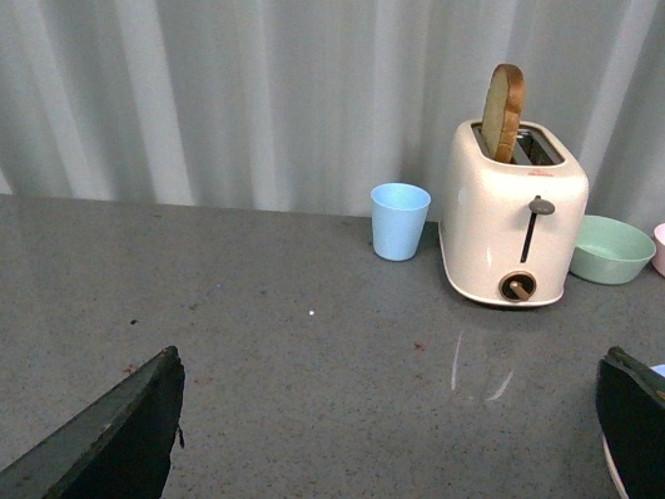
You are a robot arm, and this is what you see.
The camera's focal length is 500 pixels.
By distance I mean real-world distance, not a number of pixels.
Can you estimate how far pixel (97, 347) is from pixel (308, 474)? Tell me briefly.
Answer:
I get 10.5 inches.
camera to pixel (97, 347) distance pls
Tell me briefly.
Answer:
Roughly 20.2 inches.
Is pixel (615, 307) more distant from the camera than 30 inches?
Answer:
No
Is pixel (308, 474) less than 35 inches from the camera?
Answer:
Yes
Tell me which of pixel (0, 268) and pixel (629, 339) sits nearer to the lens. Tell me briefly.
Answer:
Pixel (629, 339) is closer.
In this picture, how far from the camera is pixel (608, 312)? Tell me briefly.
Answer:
I'd say 22.5 inches.
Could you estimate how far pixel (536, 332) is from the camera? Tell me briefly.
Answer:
About 21.2 inches from the camera.
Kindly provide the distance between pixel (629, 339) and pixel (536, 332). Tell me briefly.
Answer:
I'd say 4.0 inches.
